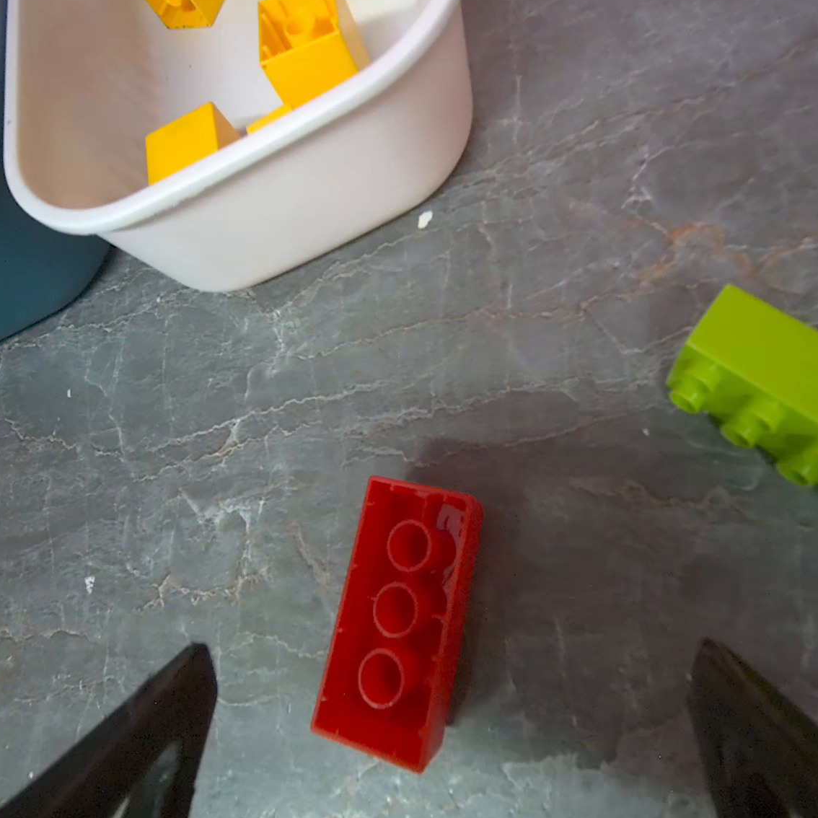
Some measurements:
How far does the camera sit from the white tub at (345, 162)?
Roughly 0.151 m

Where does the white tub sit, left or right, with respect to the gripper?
Left

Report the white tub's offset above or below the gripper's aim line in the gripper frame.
0.080 m up

